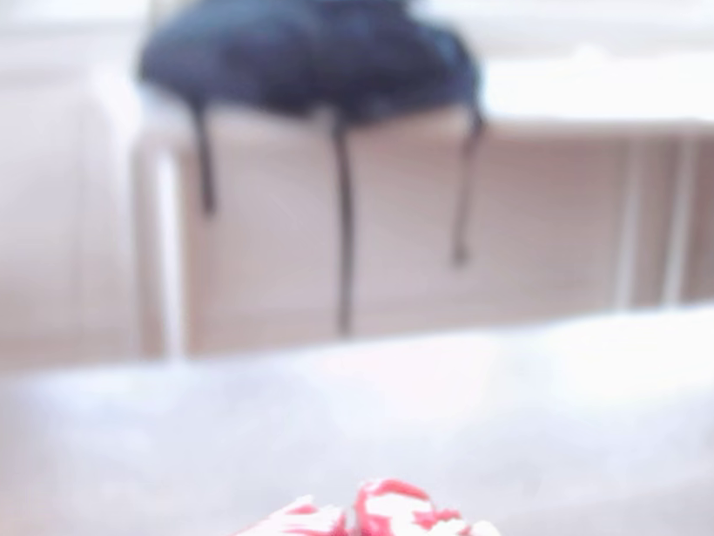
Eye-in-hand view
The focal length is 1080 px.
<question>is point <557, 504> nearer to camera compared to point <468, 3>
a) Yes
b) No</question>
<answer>a</answer>
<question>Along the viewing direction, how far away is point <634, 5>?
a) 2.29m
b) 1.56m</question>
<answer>a</answer>
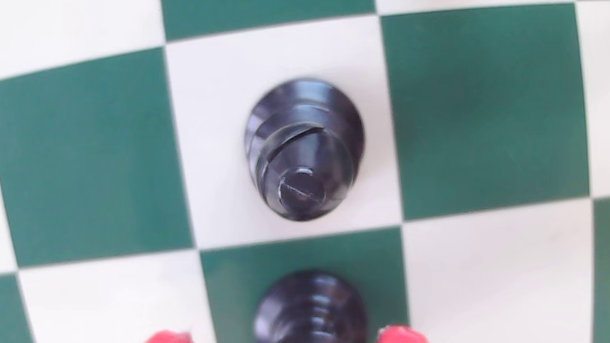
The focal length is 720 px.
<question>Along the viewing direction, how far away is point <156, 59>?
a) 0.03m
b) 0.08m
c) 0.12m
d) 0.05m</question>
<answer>c</answer>
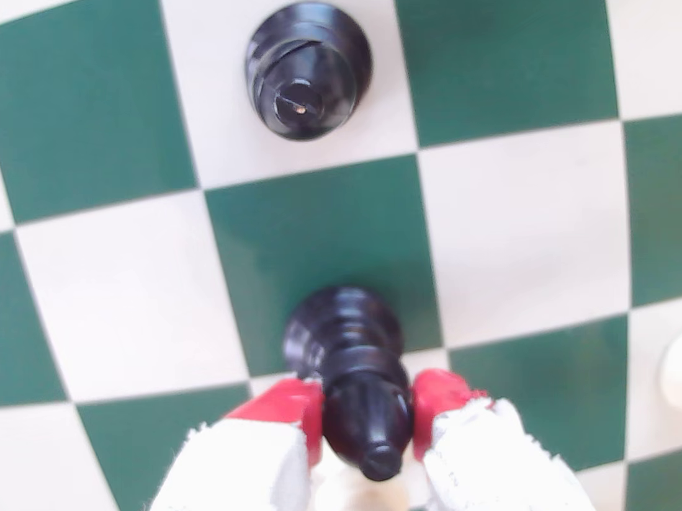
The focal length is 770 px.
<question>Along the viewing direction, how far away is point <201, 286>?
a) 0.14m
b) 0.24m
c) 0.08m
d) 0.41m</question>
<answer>a</answer>
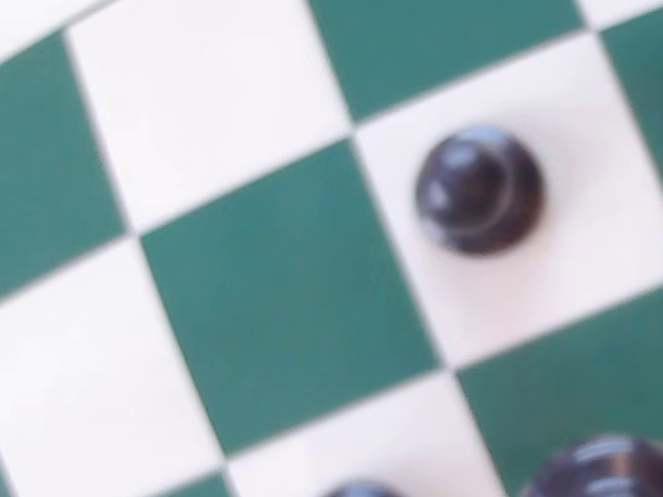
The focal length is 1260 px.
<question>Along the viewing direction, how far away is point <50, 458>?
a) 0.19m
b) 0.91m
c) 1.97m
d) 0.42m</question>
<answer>a</answer>
